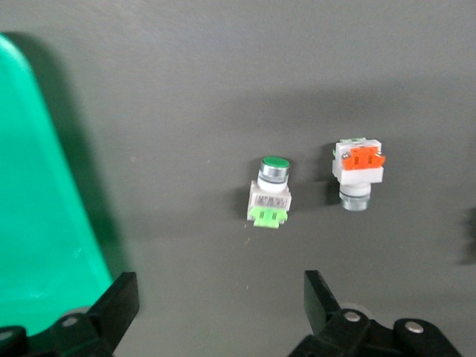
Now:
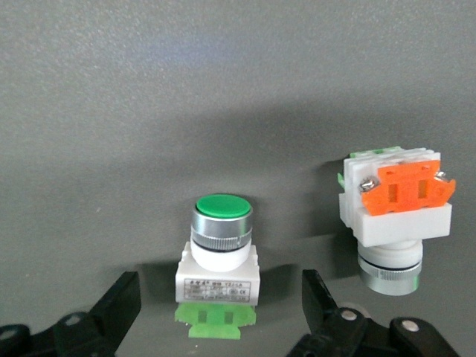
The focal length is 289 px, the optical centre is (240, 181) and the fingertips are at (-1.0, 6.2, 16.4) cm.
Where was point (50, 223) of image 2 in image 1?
[171, 166]
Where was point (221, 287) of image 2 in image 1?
[273, 200]
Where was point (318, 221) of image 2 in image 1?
[321, 173]
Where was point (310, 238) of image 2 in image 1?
[316, 182]
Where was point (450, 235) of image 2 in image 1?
[382, 182]
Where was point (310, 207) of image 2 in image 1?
[317, 166]
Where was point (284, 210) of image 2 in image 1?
[303, 166]
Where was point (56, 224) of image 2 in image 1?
[176, 167]
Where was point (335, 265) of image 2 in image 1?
[326, 197]
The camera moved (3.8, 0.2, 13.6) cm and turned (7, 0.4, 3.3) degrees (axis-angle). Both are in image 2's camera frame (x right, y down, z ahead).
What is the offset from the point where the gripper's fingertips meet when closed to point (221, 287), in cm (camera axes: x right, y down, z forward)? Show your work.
Same point in image 1: (273, 200)
Lens distortion: small
With the camera's turn undone = (273, 200) rotated by (-7, -0.4, -3.3) degrees = (274, 234)
Disparity in x = 274 - 221 = 53 px
Pixels from centre = 274 - 240 = 34 px
Depth = (focal length * move right - pixels from centre * move ahead) / disparity = (289 * 3.8 - 34 * 13.6) / 53 = (1098.2 - 462.4) / 53 = 635.8 / 53 = 12.0 cm
Right of the camera = (x - centre x) * depth / focal length = (221 - 240) * 12.0 / 289 = -0.8 cm
Down from the camera = (y - centre y) * depth / focal length = (287 - 181) * 12.0 / 289 = 4.4 cm
Offset = (right, down, depth) - fingertips = (-0.8, 4.4, 12.0) - (-1.0, 6.2, 16.4) = (0.2, -1.8, -4.4) cm
Between the fingers? no
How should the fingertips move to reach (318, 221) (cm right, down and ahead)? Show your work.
Same point in image 1: (321, 173)
Lens distortion: small
With the camera's turn undone = (321, 173) rotated by (-7, -0.4, -3.3) degrees = (319, 204)
Disparity in y = 204 - 221 = -17 px
Pixels from centre = 204 - 181 = 23 px
Depth = (focal length * move down - pixels from centre * move ahead) / disparity = (289 * 0.2 - 23 * 13.6) / (-17) = (57.8 - 312.8) / (-17) = -255 / (-17) = 15.0 cm
Right of the camera = (x - centre x) * depth / focal length = (318 - 240) * 15.0 / 289 = 4.0 cm
Down from the camera = (y - centre y) * depth / focal length = (221 - 181) * 15.0 / 289 = 2.1 cm
Offset = (right, down, depth) - fingertips = (4.0, 2.1, 15.0) - (-1.0, 6.2, 16.4) = (5.0, -4.1, -1.4) cm
Between the fingers? no
